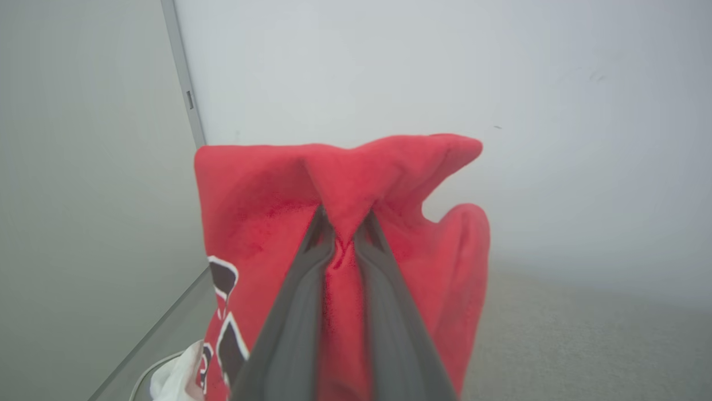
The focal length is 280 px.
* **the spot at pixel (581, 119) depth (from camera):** 40 cm
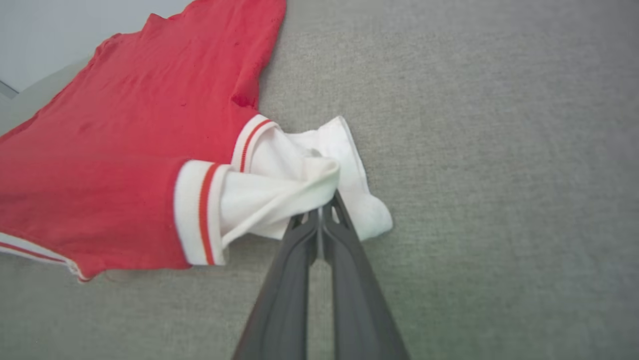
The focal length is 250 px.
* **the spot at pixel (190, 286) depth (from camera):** 14 cm
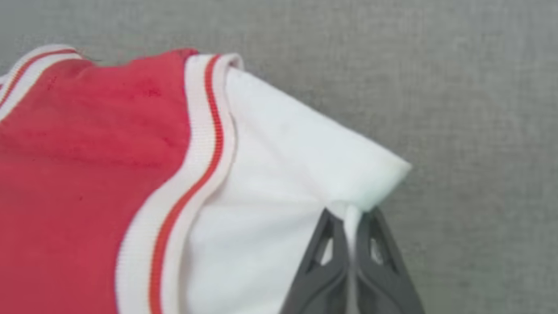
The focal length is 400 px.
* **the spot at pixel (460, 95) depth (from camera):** 16 cm
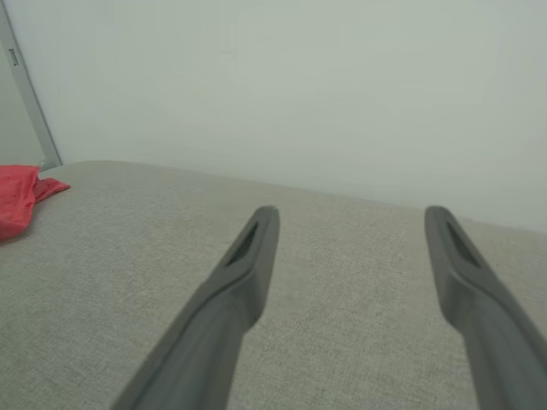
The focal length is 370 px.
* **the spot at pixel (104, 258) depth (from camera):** 40 cm
